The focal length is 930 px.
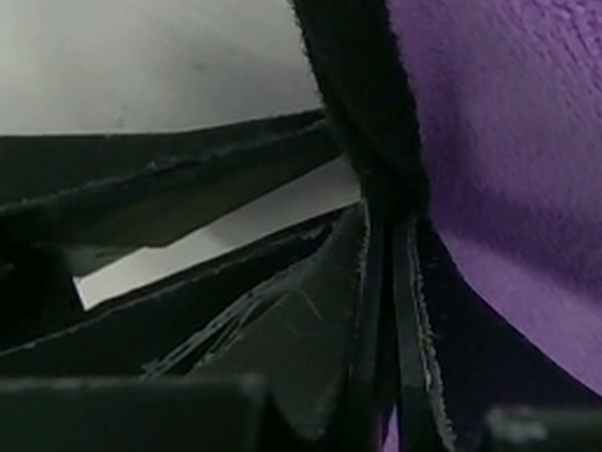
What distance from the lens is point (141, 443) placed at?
3.5 centimetres

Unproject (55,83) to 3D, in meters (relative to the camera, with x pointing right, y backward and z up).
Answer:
(-0.064, -0.246, 0.038)

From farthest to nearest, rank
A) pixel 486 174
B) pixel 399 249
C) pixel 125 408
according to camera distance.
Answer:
1. pixel 486 174
2. pixel 399 249
3. pixel 125 408

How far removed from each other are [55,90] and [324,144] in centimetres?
9.7

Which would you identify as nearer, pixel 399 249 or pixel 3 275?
pixel 399 249

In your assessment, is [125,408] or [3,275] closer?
[125,408]

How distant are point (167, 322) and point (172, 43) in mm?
80

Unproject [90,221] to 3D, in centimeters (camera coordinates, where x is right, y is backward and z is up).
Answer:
(-3.6, -16.7, 0.1)

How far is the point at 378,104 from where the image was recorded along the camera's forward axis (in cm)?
14.5

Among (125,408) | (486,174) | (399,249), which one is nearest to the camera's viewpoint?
(125,408)

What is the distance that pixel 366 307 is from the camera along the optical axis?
0.339ft

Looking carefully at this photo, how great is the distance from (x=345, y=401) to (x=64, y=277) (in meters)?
0.12

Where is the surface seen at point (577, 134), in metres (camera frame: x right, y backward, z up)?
(0.042, -0.138, 0.014)

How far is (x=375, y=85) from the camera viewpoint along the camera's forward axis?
0.475 feet

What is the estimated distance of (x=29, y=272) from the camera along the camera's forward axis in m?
0.18

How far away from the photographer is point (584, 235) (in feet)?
0.50

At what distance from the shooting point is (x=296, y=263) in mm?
168

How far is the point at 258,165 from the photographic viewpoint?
0.17m

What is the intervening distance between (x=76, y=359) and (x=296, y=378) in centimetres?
7.5

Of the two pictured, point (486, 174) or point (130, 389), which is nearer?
point (130, 389)

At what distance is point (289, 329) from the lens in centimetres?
9.6
